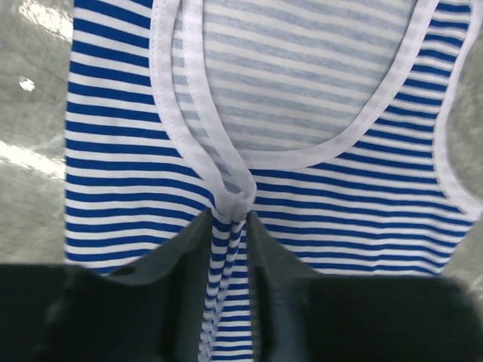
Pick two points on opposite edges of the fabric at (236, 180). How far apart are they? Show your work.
Physical size ≈ 27.4 cm
Endpoints: (66, 180), (457, 180)
Size in the image = 457 - 66 = 391 px
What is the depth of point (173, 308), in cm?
9.2
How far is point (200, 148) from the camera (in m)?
0.18
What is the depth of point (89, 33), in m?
0.15
